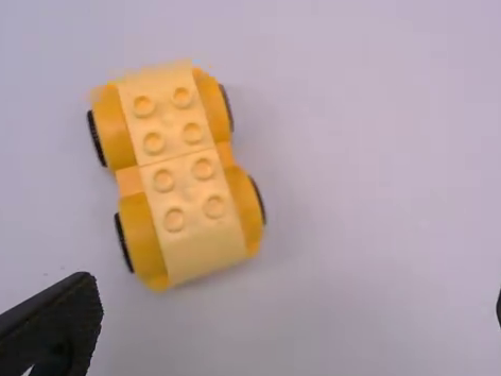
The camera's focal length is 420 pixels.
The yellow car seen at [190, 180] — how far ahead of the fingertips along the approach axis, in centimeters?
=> 7.2 centimeters
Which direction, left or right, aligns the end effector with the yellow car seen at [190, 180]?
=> left
